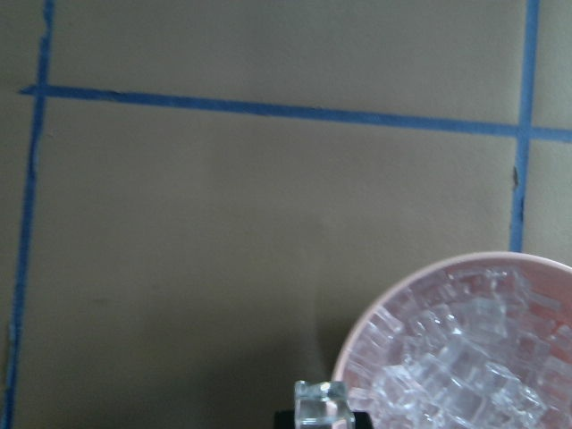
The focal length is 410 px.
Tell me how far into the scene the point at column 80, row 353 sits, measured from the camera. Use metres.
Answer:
Maybe 0.348 metres.
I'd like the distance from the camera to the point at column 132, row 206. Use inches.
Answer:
Its depth is about 13.7 inches.
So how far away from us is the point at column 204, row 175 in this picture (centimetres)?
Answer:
Looks like 34.7 centimetres.
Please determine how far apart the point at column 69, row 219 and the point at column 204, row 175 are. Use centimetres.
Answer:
My estimate is 12.1 centimetres.
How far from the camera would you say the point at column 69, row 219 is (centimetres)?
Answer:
35.1 centimetres or so.
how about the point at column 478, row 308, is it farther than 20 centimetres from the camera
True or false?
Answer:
True
